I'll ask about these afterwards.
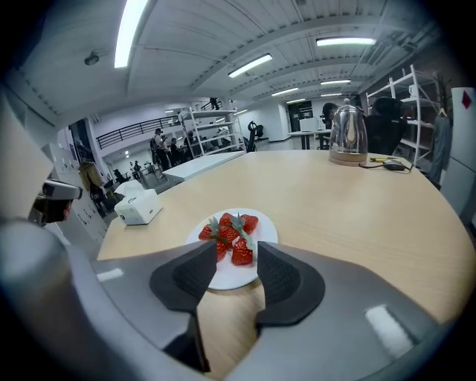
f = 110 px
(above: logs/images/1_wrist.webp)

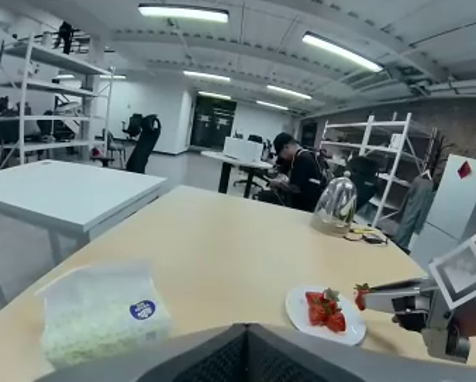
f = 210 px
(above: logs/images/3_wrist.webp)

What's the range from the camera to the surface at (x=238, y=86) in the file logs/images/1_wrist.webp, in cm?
It's about 357.5 centimeters away.
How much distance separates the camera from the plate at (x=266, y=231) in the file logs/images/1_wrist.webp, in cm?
About 16.5 centimeters from the camera.
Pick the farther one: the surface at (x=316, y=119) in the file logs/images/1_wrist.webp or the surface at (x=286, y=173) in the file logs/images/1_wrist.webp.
The surface at (x=316, y=119) in the file logs/images/1_wrist.webp is deeper.
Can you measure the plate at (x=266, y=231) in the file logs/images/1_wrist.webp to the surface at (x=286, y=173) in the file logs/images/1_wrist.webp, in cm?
roughly 26.4 centimeters
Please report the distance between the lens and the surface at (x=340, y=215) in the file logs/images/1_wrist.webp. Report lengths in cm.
About 15.5 centimeters.
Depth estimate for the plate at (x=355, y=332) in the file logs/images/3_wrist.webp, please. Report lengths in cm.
The depth is 27.9 centimeters.
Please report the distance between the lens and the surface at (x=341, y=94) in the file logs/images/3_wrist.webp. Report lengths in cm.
About 503.7 centimeters.
